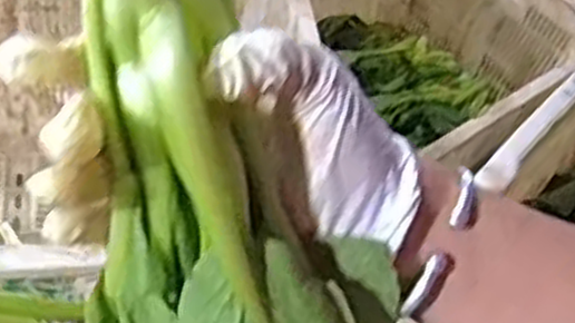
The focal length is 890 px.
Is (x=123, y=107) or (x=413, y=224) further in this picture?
(x=413, y=224)

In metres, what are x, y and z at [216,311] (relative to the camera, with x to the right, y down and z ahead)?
(-0.024, 0.050, 0.300)

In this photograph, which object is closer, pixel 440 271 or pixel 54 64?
pixel 54 64

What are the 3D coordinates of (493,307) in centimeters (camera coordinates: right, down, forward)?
(7.8, 5.6, 35.2)

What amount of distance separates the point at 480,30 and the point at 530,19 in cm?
11.9

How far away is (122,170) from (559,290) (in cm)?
17.1

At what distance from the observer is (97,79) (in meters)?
0.294

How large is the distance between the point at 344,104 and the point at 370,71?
4.556ft

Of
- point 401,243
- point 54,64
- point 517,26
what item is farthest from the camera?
point 517,26

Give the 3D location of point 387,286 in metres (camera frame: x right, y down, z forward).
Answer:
(0.036, 0.046, 0.330)

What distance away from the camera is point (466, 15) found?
67.98 inches

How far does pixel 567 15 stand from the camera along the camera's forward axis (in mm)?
1543

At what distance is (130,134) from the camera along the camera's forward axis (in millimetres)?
300

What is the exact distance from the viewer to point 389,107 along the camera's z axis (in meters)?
1.655

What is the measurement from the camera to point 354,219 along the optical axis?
323mm

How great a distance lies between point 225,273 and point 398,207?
0.229ft

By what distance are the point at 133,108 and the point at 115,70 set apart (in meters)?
0.014

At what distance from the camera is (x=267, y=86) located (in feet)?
0.922

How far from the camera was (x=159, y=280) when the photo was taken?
31.2 centimetres

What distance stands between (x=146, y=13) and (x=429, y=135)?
4.401ft

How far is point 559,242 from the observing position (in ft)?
1.159

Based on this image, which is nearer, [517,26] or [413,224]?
[413,224]

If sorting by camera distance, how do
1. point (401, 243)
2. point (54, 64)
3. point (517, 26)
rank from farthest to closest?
point (517, 26) → point (401, 243) → point (54, 64)
